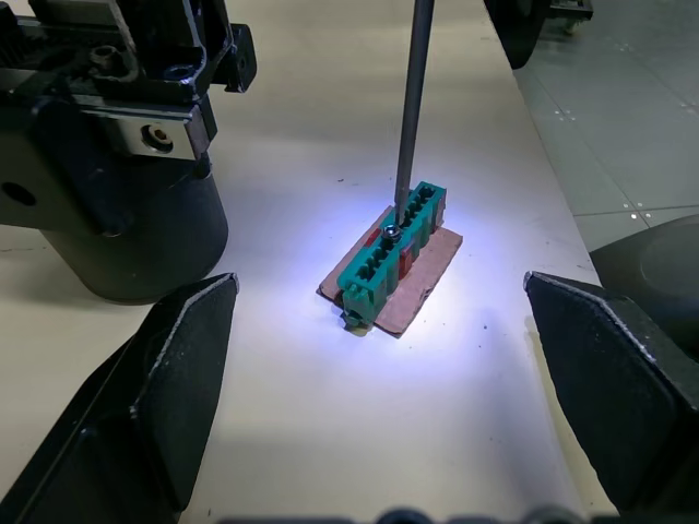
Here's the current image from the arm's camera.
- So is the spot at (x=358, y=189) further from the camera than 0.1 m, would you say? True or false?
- true
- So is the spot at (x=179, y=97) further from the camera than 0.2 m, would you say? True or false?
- false
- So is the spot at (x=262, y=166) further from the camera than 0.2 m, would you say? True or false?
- false
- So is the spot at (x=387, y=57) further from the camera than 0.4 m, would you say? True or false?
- false
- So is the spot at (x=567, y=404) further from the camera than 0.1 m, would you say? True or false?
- false
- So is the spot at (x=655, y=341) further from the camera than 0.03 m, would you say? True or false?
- true
